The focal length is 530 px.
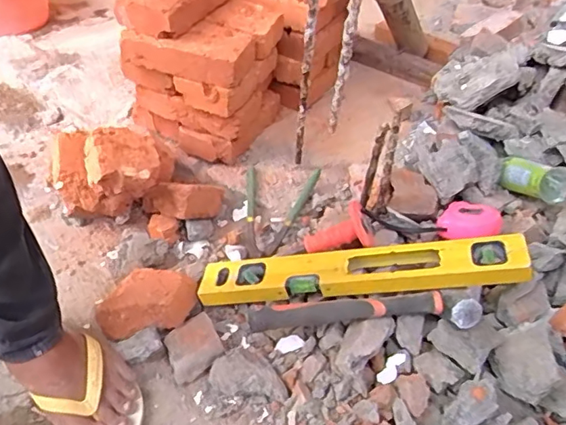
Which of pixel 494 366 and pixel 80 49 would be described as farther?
pixel 80 49

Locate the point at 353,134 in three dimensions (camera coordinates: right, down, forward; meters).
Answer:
(0.143, -0.157, 1.066)

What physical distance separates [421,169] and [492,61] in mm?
305

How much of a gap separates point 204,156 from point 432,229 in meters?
0.44

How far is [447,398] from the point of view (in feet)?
2.20

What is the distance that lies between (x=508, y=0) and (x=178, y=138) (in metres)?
1.38

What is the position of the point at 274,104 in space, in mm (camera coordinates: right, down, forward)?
(-16, -220, 1088)

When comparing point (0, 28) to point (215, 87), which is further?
point (0, 28)

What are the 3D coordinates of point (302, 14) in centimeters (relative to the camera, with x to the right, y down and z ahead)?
(3.8, -37.7, 101.4)

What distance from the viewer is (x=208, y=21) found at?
3.062 feet

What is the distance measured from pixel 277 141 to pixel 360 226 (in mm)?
369

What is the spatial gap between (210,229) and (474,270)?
1.460 feet

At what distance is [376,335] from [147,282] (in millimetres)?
333

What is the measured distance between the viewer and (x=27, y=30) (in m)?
1.34

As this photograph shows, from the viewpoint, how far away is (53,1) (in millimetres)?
1553

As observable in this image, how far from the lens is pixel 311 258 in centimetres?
75.6

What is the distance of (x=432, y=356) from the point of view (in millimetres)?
677

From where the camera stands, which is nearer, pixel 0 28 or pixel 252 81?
pixel 252 81

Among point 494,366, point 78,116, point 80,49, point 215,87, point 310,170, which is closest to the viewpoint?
point 494,366

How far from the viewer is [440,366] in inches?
26.11

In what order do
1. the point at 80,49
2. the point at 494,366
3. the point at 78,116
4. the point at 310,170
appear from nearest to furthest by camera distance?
the point at 494,366, the point at 310,170, the point at 78,116, the point at 80,49

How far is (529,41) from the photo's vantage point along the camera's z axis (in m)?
1.05

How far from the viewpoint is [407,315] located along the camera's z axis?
69.4 centimetres
